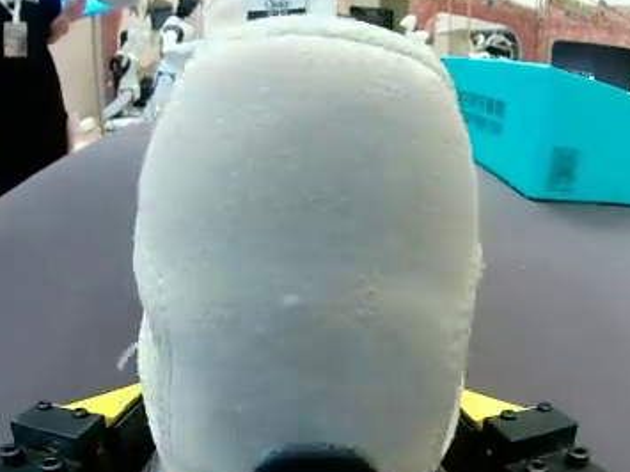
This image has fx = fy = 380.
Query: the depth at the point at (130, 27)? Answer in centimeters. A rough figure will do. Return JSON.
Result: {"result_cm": 357}
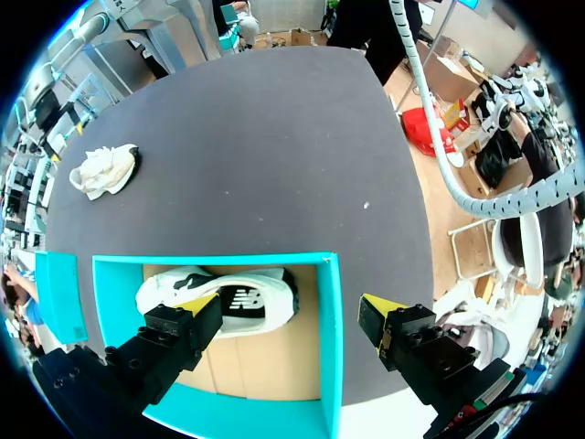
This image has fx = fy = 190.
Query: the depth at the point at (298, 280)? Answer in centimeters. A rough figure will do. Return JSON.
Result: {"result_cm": 31}
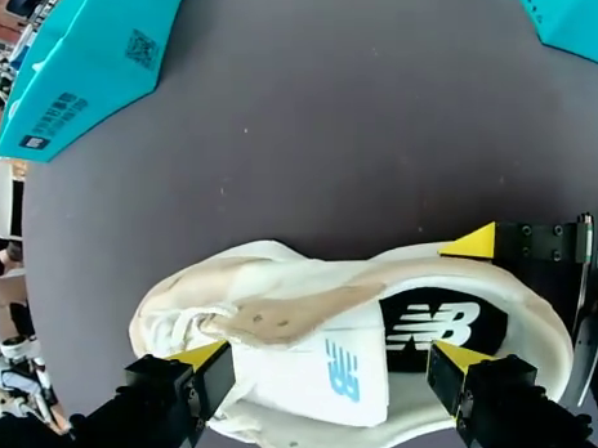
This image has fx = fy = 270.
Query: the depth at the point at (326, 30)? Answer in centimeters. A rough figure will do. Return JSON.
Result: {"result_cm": 20}
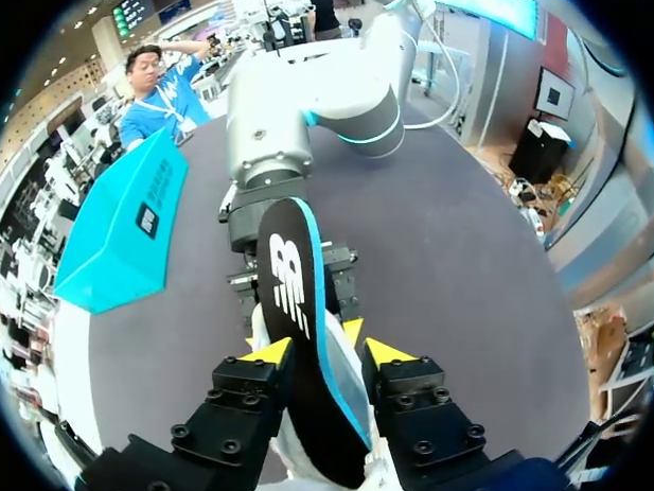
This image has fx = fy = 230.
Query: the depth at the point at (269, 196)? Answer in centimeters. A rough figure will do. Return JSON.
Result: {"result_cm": 18}
